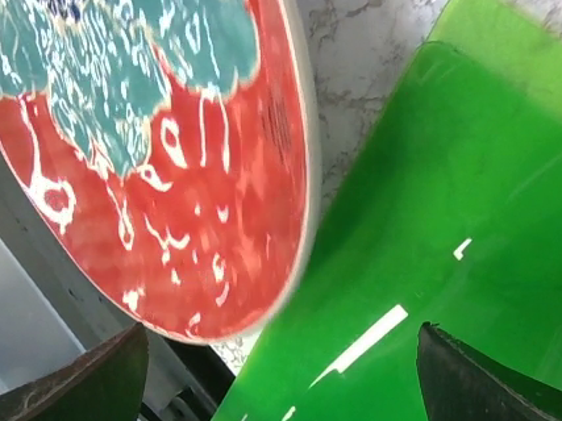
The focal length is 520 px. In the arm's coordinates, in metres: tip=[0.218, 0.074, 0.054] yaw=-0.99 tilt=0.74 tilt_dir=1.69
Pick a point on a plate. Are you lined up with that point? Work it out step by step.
Plate: pixel (141, 80)
Going straight down, the gripper lands at: (366, 276)
Offset right in the picture ~ -0.097 m
Offset up in the picture ~ 0.056 m
Picture right, in the arm's axes = (cos(yaw), sin(yaw)) = (cos(-0.99), sin(-0.99)) = (0.549, -0.836)
Picture up, in the arm's axes = (-sin(yaw), cos(yaw)) = (0.836, 0.549)
Move = offset right * picture right + offset up * picture up = -0.097 * (0.549, -0.836) + 0.056 * (0.836, 0.549) = (-0.006, 0.112) m
Goal = tip + move = (0.218, 0.074) + (-0.006, 0.112) = (0.212, 0.186) m
Length of the move = sqrt((-0.006)**2 + 0.112**2) = 0.112 m
Lined up (within 0.02 m)? 0.112 >= 0.02, so no
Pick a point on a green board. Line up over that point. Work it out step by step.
Green board: pixel (495, 219)
Going straight down, the gripper lands at: (366, 276)
Offset right in the picture ~ 0.038 m
Offset up in the picture ~ 0.035 m
Picture right, in the arm's axes = (cos(yaw), sin(yaw)) = (cos(-0.99), sin(-0.99)) = (0.549, -0.836)
Picture up, in the arm's axes = (-sin(yaw), cos(yaw)) = (0.836, 0.549)
Move = offset right * picture right + offset up * picture up = 0.038 * (0.549, -0.836) + 0.035 * (0.836, 0.549) = (0.050, -0.013) m
Goal = tip + move = (0.218, 0.074) + (0.050, -0.013) = (0.268, 0.061) m
Length of the move = sqrt(0.050**2 + (-0.013)**2) = 0.052 m
Lined up to begin with (within 0.02 m)? 0.052 >= 0.02, so no
